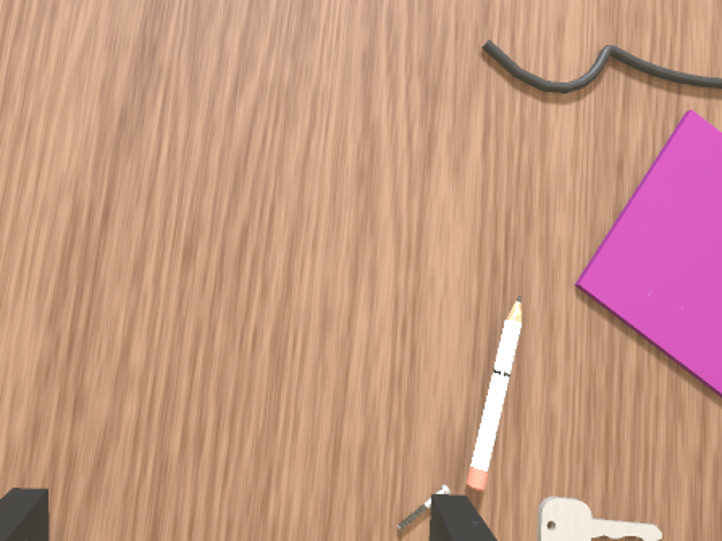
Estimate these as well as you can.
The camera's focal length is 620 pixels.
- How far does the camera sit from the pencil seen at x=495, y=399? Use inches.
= 10.8
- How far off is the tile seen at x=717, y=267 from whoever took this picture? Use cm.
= 30.9
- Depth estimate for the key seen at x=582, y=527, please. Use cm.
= 28.1
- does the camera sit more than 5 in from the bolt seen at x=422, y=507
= Yes.
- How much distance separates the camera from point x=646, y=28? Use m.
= 0.322
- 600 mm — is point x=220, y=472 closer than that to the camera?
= Yes.
